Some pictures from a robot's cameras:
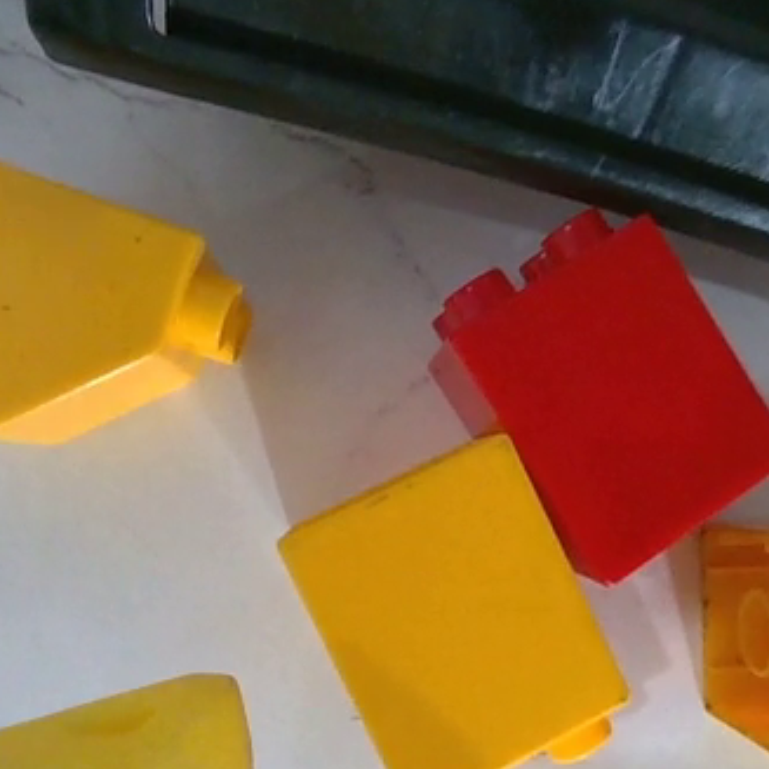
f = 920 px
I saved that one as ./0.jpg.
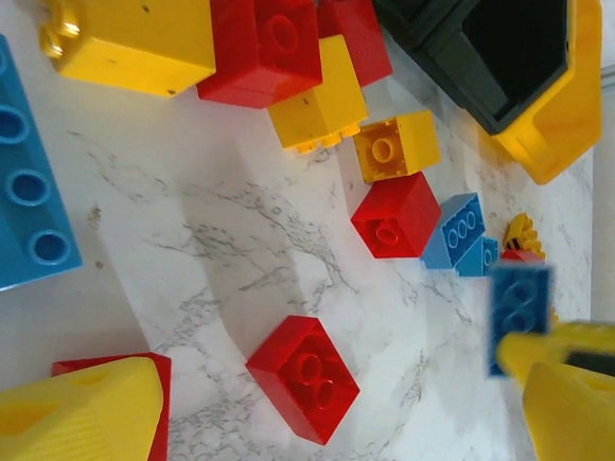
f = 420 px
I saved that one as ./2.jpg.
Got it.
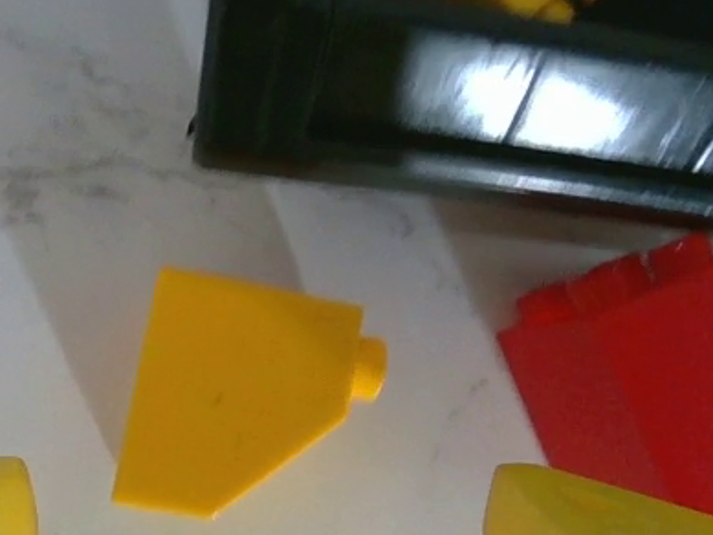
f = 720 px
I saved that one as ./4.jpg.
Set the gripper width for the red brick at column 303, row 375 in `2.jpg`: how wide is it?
36 mm

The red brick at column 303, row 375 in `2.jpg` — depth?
178 mm

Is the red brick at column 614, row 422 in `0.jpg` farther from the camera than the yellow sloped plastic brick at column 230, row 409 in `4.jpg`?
Yes

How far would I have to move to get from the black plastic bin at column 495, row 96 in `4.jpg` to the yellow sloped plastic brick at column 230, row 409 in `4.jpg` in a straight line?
57 mm

